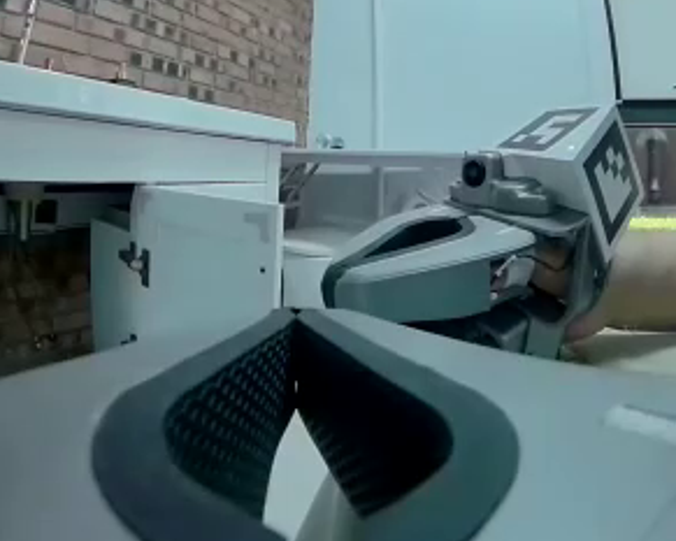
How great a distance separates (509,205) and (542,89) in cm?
139.8

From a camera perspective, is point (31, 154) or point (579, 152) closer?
point (579, 152)

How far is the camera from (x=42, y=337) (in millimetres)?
812

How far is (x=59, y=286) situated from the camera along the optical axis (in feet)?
2.687

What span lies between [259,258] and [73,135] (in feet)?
1.017

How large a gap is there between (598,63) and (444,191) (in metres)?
0.843

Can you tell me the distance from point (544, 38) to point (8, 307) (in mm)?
2034

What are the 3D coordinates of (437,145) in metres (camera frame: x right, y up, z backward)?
(0.449, 0.523, -1.446)

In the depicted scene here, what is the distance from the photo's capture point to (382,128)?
1534mm

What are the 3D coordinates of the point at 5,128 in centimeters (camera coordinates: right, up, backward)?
(-40.7, 13.8, -29.4)

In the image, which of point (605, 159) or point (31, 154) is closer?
point (605, 159)

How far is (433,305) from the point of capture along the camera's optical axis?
172 millimetres

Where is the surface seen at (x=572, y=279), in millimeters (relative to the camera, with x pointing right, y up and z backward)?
(129, -12, -186)

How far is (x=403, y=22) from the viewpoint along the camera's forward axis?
1.345 meters

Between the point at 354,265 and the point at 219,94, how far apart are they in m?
1.260

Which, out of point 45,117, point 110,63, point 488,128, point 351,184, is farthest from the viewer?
point 351,184

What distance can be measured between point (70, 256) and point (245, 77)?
95.4 cm

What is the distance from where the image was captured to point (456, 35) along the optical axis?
126.9 cm

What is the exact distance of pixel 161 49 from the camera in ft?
2.863

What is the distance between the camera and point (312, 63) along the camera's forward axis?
5.319 ft

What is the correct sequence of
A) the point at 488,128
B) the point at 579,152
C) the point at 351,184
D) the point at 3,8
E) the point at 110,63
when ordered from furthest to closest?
the point at 351,184 > the point at 488,128 > the point at 110,63 > the point at 3,8 > the point at 579,152

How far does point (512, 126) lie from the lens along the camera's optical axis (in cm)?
128.8

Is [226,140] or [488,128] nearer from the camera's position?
[226,140]
